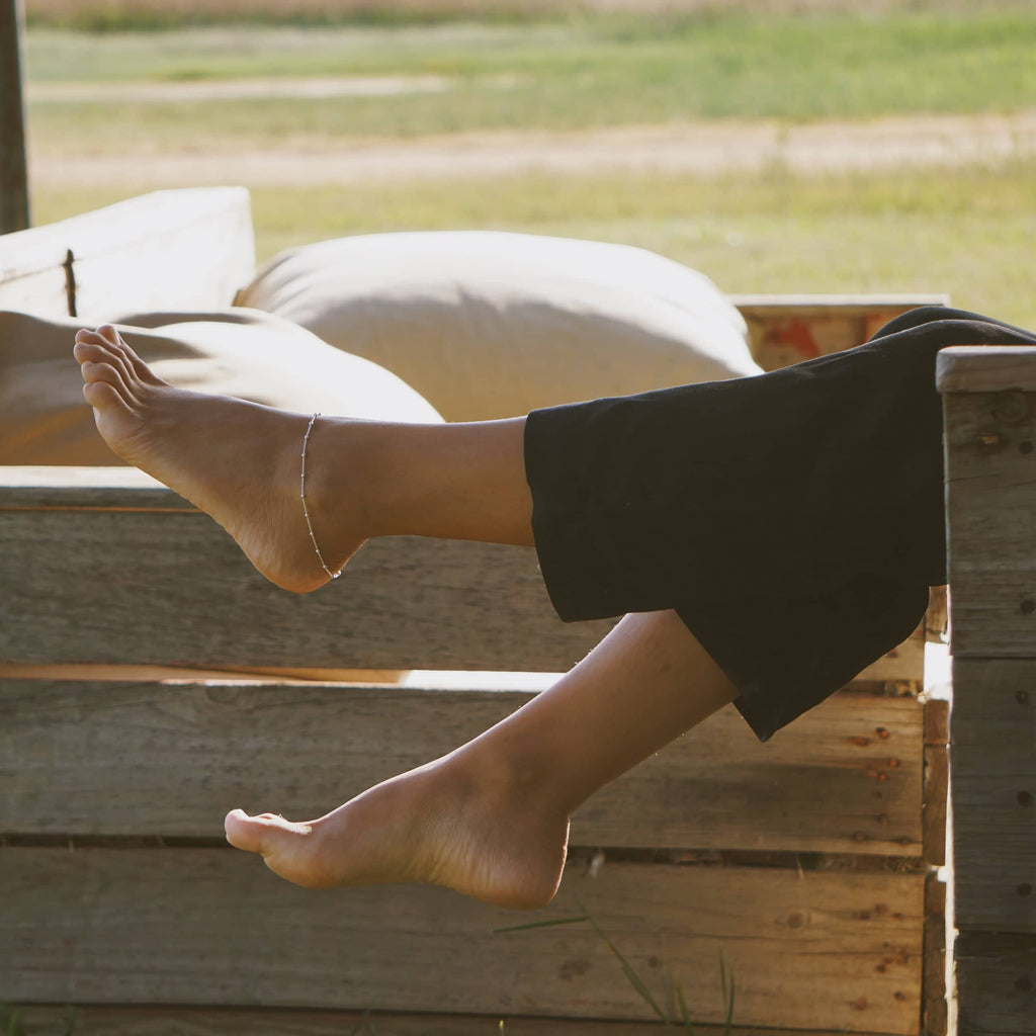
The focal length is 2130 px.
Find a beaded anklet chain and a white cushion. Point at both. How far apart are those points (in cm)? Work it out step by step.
Beaded anklet chain: at (305, 508), depth ≈ 134.7 cm
White cushion: at (510, 318), depth ≈ 209.0 cm
Offset in the image plane ≈ 22.9 cm
Depth offset = 209.0 − 134.7 = 74.3 cm
Total distance = √(offset in the image plane² + depth offset²) = √(22.9² + 74.3²) = 77.7 cm
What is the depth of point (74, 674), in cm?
148.6
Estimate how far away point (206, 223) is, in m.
2.40
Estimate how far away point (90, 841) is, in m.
1.49
